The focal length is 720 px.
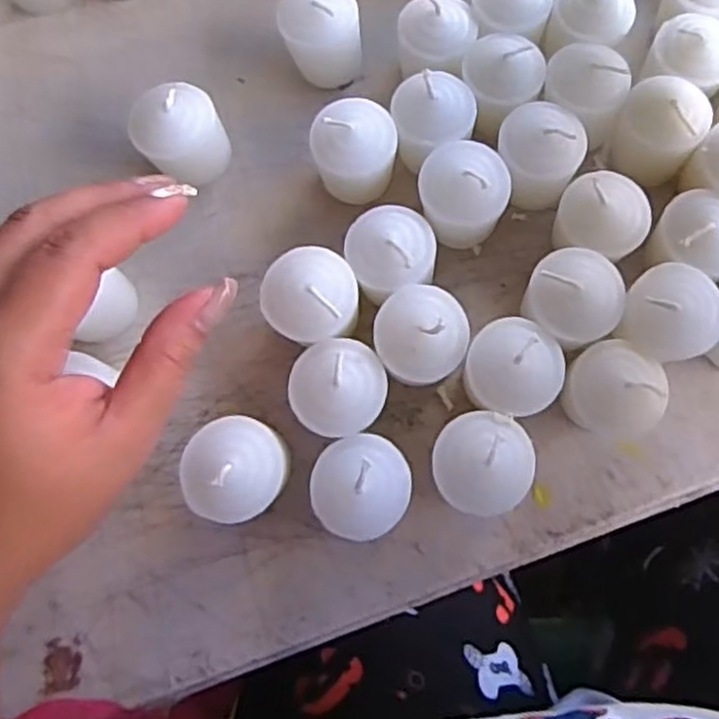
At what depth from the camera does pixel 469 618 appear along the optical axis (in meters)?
0.48

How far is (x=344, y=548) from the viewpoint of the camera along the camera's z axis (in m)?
0.32

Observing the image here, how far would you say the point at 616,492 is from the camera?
31.5 cm

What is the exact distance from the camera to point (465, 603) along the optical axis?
1.576 feet

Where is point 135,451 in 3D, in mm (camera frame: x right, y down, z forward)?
(-66, 25, 236)

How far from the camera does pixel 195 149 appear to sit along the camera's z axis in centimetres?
32.0

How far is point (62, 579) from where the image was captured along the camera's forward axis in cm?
32.8

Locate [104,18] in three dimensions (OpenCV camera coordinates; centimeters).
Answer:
(-13.3, -18.2, 36.9)

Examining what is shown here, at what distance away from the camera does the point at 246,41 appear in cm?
36.3

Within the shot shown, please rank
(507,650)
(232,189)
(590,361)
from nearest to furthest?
1. (590,361)
2. (232,189)
3. (507,650)

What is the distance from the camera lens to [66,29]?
0.37 metres

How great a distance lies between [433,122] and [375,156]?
29mm

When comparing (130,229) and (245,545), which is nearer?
(130,229)

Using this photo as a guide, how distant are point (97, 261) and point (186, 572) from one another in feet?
0.51

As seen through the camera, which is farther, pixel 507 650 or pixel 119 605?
pixel 507 650

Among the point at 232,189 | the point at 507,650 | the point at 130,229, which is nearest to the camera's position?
the point at 130,229

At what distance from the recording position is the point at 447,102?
298mm

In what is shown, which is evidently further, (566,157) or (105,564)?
(105,564)

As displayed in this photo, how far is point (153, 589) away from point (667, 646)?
12.49 inches

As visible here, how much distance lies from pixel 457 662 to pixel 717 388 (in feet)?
0.78

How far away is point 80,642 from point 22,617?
25mm

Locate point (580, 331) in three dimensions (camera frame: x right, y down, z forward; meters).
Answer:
(0.089, -0.013, 0.282)

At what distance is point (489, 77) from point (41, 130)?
0.729 feet
